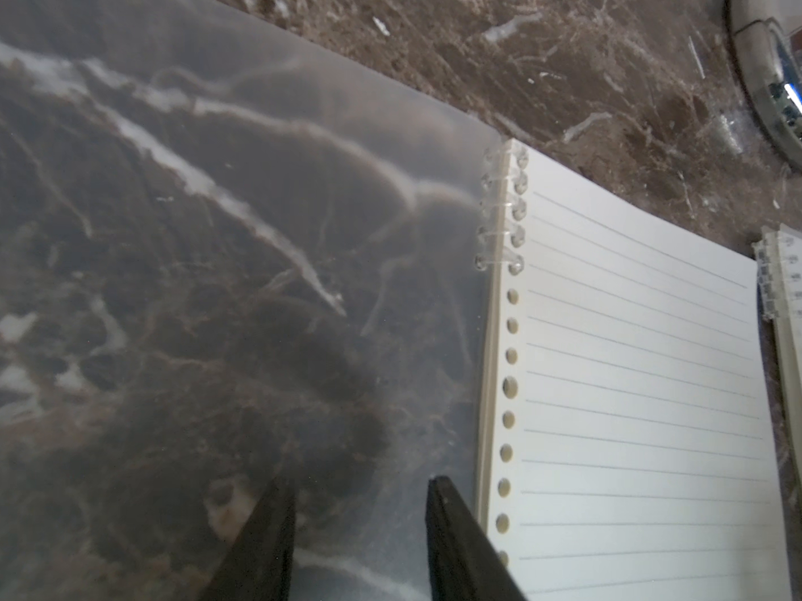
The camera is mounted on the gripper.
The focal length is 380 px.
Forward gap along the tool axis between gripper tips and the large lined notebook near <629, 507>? 31 mm
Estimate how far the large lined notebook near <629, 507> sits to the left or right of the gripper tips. right by 103 mm
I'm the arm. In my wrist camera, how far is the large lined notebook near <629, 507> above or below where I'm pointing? down by 48 mm
